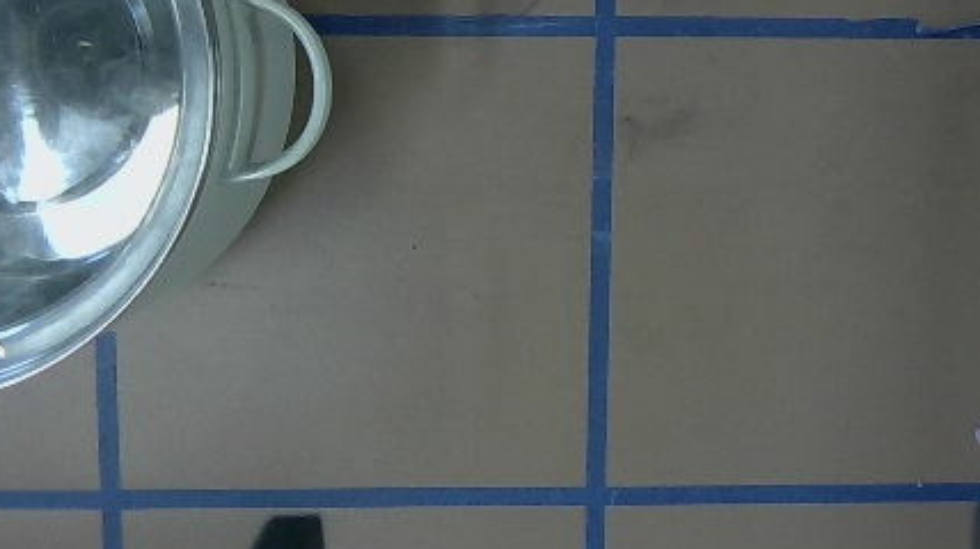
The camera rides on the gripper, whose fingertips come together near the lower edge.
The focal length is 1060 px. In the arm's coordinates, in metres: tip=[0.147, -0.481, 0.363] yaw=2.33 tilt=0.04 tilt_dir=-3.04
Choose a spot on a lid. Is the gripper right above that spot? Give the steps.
Lid: at (8, 92)
Where the gripper would land: (569, 214)
Gap right in the image ≈ -0.212 m
Gap up in the image ≈ 0.067 m
Image right, in the arm's axes = (cos(yaw), sin(yaw)) = (cos(2.33), sin(2.33)) = (-0.688, 0.725)
Image up, in the arm's axes = (-sin(yaw), cos(yaw)) = (-0.725, -0.688)
Move = gap right × image right + gap up × image up = -0.212 × (-0.688, 0.725) + 0.067 × (-0.725, -0.688) = (0.097, -0.200) m
Goal = tip + move = (0.147, -0.481) + (0.097, -0.200) = (0.244, -0.681) m
Length of the move = √(0.097² + (-0.200)²) = 0.222 m
Lined up (within 0.02 m)? 0.222 ≥ 0.02, so no
